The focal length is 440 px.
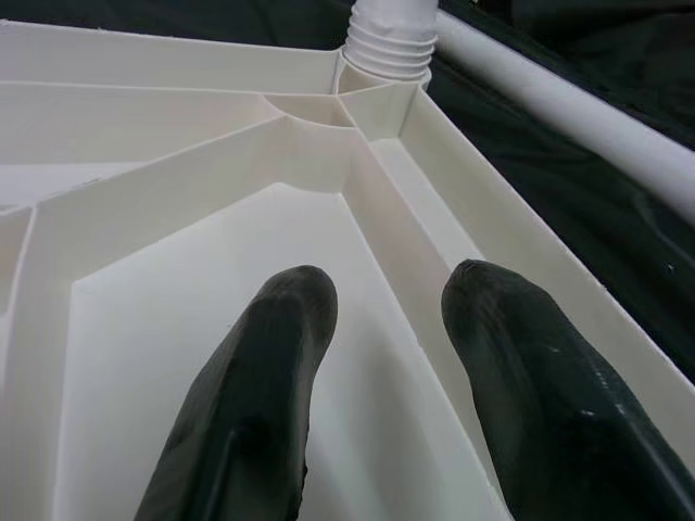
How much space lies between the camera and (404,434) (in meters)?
0.131

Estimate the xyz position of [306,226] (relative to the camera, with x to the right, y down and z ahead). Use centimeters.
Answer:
(-2.1, -1.4, 19.8)

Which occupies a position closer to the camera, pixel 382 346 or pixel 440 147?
pixel 382 346

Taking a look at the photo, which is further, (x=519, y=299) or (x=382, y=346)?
(x=382, y=346)

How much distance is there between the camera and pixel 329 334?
0.320ft

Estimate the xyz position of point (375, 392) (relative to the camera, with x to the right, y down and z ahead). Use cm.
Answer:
(0.6, 4.2, 13.8)

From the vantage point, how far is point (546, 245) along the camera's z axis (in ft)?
0.551

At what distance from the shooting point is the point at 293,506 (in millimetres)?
65

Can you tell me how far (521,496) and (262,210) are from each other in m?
0.160

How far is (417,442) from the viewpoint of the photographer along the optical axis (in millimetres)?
130

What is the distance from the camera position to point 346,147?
20.2cm

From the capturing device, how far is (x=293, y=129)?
196 mm

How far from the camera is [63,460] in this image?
0.366ft

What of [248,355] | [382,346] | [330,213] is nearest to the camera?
[248,355]

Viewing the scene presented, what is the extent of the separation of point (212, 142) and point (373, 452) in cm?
12.0

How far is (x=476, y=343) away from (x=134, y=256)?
13.7cm

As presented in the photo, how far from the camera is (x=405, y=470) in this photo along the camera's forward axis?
4.88 inches

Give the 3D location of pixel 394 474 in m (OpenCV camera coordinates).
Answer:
(0.011, 0.060, 0.123)

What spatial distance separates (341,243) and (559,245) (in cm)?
8.6

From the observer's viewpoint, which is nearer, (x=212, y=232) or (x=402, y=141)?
(x=212, y=232)

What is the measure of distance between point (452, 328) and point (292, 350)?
3.9 centimetres

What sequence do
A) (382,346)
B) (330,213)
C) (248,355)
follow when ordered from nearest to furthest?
(248,355) → (382,346) → (330,213)
